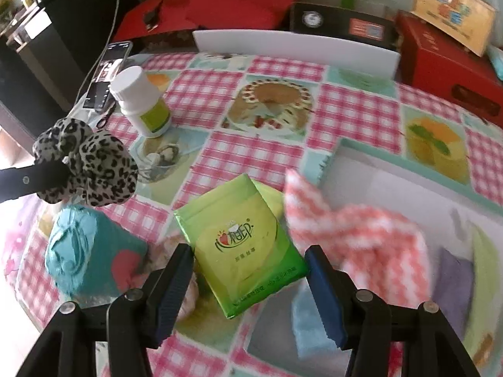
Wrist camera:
1. Does the green tissue pack stretch wider than 3 centimetres? Answer yes or no.
yes
2. Checking: how far is the pink checked cloth near [359, 234] from the green tissue pack near [242, 242], in centimeters? Just the number.
11.1
3. i need the depth for the green tissue pack
(in centimeters) Just the number.
11.2
4. I'd like the distance from the camera to the teal plush. (in centimeters) Just the number.
16.6
5. Of the pink checked cloth and the shallow box, which sits deeper in the scene?
shallow box
